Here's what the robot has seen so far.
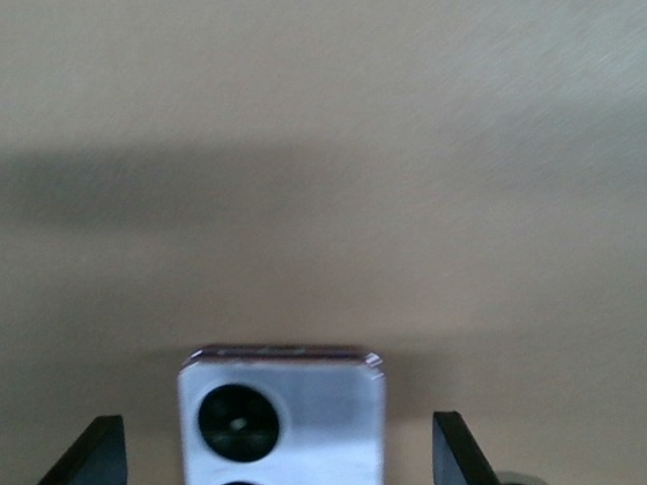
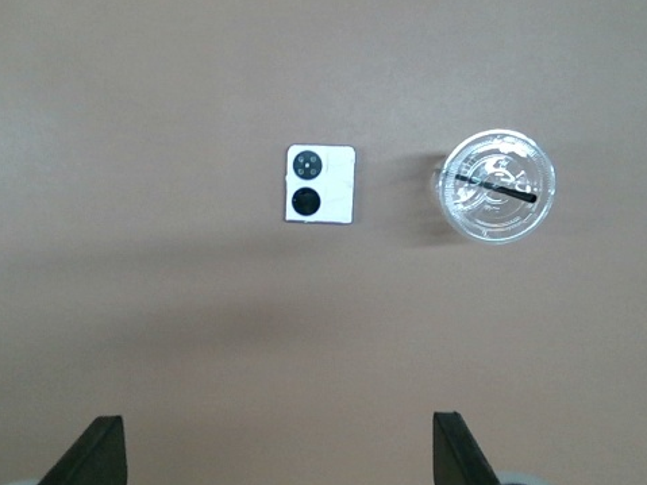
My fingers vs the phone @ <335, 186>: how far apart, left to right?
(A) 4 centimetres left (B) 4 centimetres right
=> B
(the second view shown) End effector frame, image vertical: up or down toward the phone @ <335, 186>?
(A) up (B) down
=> A
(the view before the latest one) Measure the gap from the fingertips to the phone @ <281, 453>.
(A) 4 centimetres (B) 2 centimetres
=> A
